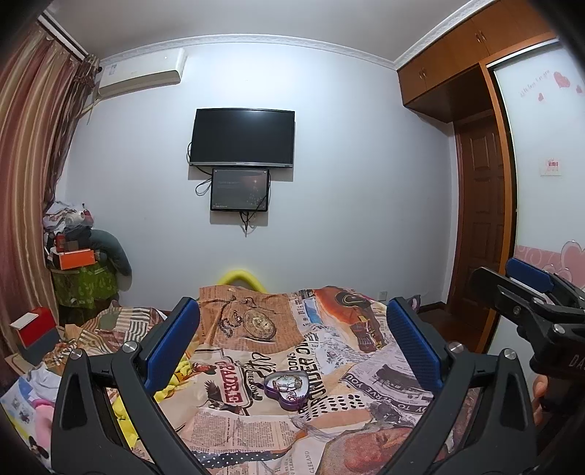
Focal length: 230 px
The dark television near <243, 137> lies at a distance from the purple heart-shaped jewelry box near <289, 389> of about 1.47 m.
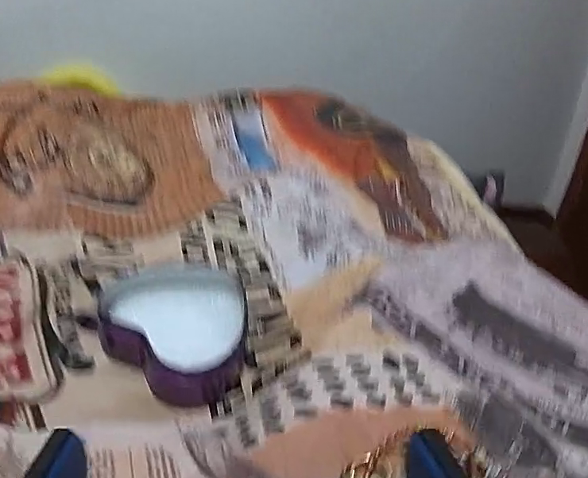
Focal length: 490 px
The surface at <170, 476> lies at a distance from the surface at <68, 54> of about 1.35 m.
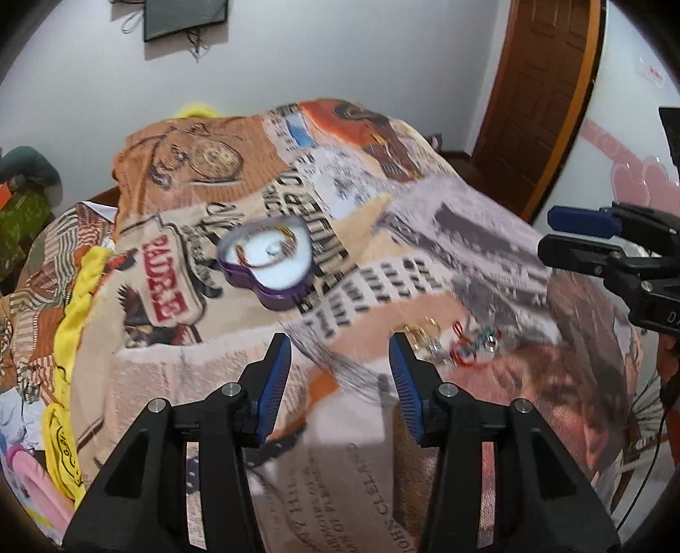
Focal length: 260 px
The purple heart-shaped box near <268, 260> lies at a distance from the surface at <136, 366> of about 0.17 m.
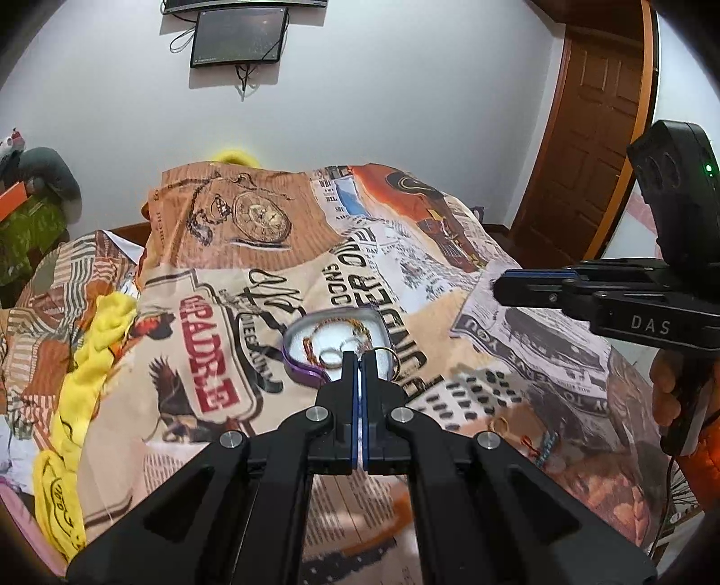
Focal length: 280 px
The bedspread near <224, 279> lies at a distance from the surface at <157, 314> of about 0.17 m.
